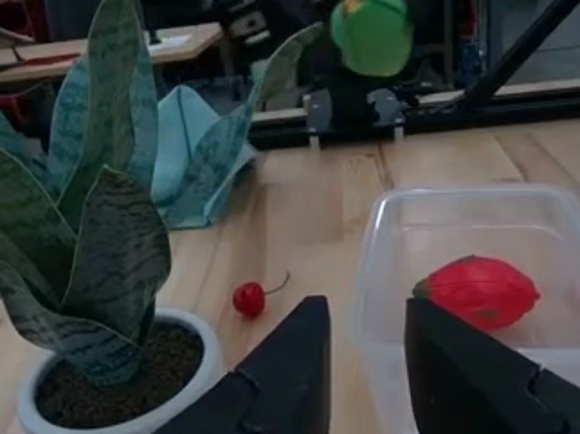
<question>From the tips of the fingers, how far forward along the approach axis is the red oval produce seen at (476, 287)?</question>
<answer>22.0 centimetres</answer>
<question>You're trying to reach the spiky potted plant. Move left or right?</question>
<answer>left</answer>
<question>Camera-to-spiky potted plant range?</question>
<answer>20.2 centimetres</answer>
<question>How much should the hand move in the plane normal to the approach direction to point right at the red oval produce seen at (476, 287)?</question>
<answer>right by 8.4 centimetres, down by 9.6 centimetres</answer>
